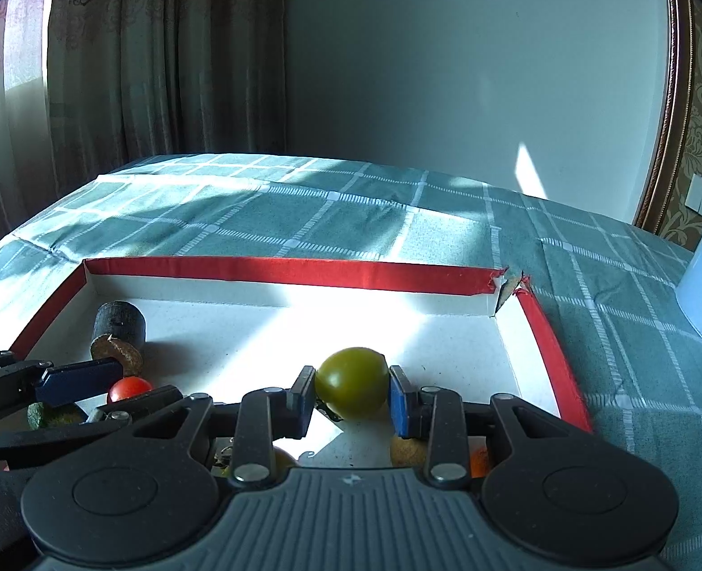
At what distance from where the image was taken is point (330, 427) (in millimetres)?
152

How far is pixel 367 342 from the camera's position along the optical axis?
197mm

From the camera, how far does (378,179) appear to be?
446mm

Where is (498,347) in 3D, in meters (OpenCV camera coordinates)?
(0.093, 0.039, 0.196)

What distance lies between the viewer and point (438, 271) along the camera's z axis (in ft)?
0.68

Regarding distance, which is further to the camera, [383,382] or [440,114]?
[440,114]

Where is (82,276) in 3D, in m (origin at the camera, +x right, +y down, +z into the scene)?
(-0.211, -0.009, 0.202)

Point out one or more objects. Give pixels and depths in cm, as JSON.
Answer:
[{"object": "green tomato", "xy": [351, 382], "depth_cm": 12.5}]

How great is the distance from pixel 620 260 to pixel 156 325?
0.47 meters

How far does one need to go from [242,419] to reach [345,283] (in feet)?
0.47

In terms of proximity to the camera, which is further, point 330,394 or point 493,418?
point 330,394

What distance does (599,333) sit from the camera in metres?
0.21

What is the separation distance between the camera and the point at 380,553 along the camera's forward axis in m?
0.04

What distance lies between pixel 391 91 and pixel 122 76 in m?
0.80

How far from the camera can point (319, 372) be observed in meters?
0.13

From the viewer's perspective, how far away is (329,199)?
1.225ft

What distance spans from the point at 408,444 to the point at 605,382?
0.16 metres

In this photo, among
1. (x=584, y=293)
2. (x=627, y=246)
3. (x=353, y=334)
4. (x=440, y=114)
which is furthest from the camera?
(x=440, y=114)
